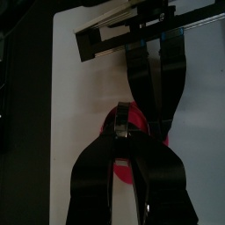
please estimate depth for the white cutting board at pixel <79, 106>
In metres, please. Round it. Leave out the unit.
0.22
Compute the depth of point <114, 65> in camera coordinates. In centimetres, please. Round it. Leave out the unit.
21
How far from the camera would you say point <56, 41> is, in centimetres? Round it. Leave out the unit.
24
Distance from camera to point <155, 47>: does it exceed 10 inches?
no
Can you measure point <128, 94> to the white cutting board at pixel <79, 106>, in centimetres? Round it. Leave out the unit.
8
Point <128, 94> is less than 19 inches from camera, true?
yes
